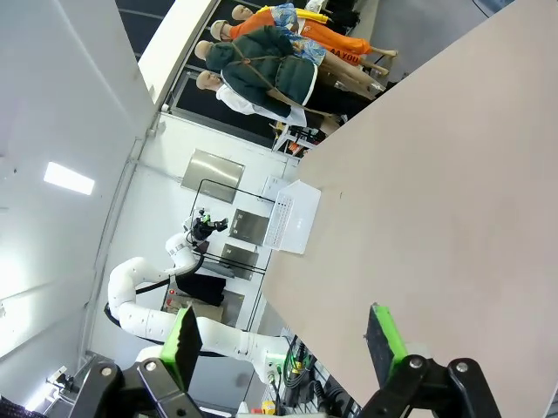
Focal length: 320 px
**Tell me how far into the scene the basket seen at x=292, y=217 sits, measured from the camera. I need it in m. Just the number.**
0.86

**How much distance separates the camera from the point at x=91, y=210? I need it in m. Just the number.**
3.08

**In terms of distance from the camera, by what margin does the point at x=25, y=113 exceed the point at x=432, y=397? I need it in m. Just the number.**
1.40

